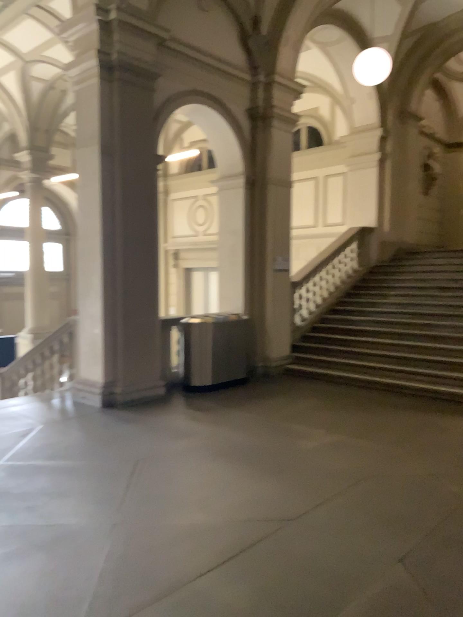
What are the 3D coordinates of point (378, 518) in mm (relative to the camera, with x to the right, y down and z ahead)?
(961, 1406, 3359)

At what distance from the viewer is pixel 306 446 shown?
474 cm

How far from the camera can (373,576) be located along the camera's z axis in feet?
8.95

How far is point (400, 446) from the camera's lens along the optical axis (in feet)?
15.5

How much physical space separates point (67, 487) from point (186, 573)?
146cm

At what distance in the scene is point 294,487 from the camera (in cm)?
385

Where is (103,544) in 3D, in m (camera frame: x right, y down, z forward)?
(-0.74, 1.42, 3.02)

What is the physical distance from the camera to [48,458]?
441cm

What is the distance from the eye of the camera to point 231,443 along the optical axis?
4.80m

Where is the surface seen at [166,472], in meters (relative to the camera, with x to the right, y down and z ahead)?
(-0.51, 1.36, 4.11)

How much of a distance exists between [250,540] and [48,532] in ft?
4.05

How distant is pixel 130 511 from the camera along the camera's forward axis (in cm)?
344

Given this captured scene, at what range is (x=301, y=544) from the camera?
304 cm

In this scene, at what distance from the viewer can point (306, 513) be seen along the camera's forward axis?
3432 mm
